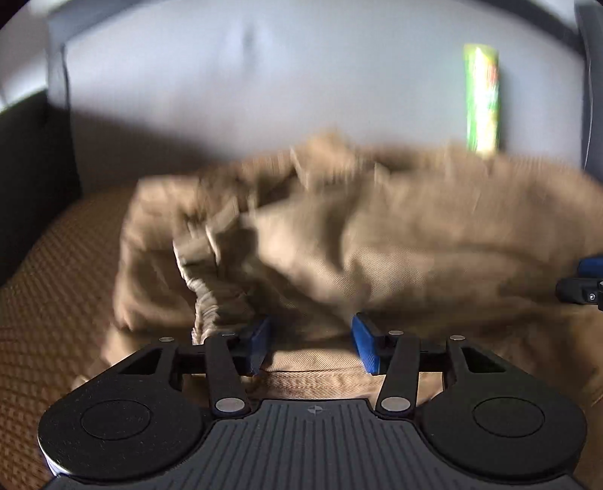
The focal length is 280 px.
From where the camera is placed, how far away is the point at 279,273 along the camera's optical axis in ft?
0.503

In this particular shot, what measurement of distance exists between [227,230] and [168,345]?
0.089m

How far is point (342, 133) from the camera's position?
0.413 metres

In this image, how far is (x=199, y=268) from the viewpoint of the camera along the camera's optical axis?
0.151 m

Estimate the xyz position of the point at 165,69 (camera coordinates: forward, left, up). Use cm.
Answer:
(31.2, 21.7, 28.2)

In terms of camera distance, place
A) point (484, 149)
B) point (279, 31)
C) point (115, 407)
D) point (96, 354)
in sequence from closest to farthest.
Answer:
1. point (115, 407)
2. point (96, 354)
3. point (279, 31)
4. point (484, 149)

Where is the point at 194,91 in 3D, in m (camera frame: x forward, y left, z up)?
(0.343, 0.172, 0.247)

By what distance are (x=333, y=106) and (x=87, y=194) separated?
46.5cm

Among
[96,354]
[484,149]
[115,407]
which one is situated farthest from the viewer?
[484,149]

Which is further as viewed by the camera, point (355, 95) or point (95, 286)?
point (355, 95)

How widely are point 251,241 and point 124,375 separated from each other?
10.9 cm

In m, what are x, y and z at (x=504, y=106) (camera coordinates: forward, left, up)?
(0.395, -0.395, 0.299)

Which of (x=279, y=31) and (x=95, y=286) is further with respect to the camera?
(x=279, y=31)

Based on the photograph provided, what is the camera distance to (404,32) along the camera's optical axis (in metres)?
0.321

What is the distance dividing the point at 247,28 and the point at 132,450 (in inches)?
18.00

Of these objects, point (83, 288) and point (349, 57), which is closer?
point (83, 288)

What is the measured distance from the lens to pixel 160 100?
34.0 centimetres

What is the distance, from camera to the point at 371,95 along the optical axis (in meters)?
0.382

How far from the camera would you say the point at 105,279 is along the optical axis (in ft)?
0.707

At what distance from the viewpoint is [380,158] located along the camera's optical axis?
370 millimetres

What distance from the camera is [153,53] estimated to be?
0.957 feet

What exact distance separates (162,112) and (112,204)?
161mm

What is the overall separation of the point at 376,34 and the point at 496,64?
8.39 inches
